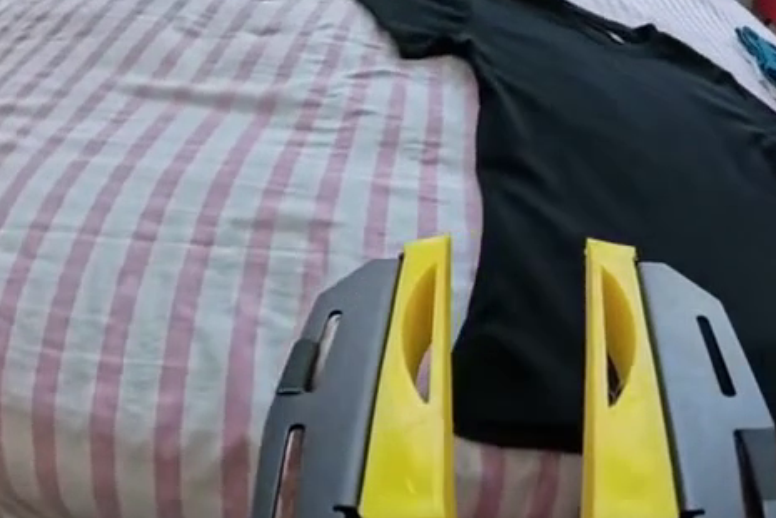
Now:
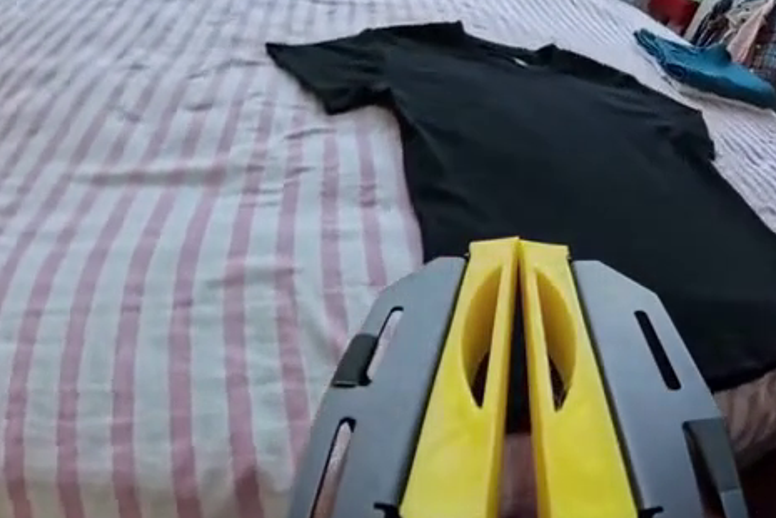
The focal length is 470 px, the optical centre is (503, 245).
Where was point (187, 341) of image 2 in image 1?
[199, 284]
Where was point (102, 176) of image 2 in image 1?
[146, 89]
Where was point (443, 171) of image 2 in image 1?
[518, 138]
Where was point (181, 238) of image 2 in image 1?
[216, 167]
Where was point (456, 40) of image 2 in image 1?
[551, 3]
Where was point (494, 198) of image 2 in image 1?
[569, 177]
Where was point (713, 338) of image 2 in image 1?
[772, 374]
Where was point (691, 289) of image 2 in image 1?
[758, 325]
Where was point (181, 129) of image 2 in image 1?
[239, 51]
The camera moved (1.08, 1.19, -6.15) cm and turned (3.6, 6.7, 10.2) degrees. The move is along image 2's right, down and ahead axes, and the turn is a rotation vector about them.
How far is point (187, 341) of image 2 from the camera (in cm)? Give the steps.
In image 1: (199, 284)
Lens distortion: too large to triangulate
Depth by eye ≈ 36.3 cm
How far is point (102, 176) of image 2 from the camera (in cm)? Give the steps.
In image 1: (146, 89)
Lens distortion: too large to triangulate
Depth by eye ≈ 45.6 cm
